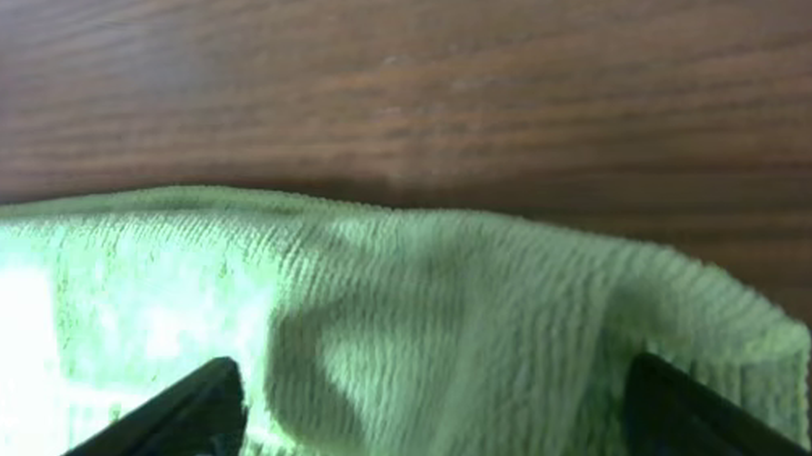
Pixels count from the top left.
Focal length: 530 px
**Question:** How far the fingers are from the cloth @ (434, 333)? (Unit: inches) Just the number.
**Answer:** 0.5

